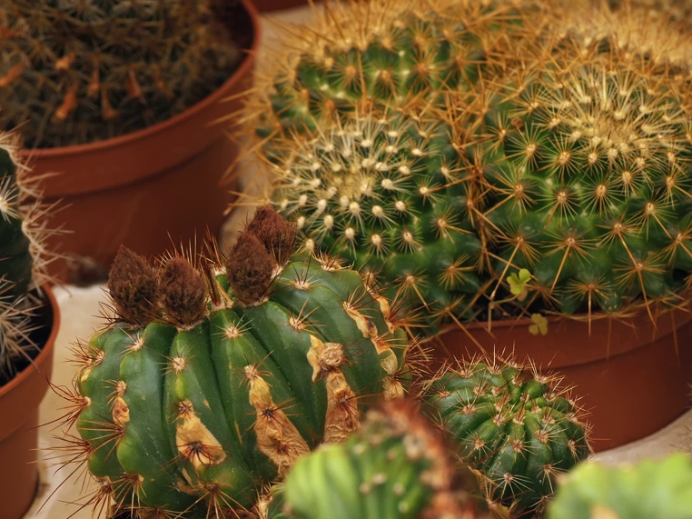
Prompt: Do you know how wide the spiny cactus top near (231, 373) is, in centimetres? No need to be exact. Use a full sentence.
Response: The spiny cactus top near (231, 373) is roughly 7 centimetres across.

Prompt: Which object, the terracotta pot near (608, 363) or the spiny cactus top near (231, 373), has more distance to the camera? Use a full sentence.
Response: Ranking the terracotta pot near (608, 363) and the spiny cactus top near (231, 373) by depth, the farther comes out as the terracotta pot.

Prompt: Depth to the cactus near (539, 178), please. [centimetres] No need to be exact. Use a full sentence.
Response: From where the picture was taken, the cactus near (539, 178) is about 45 centimetres away.

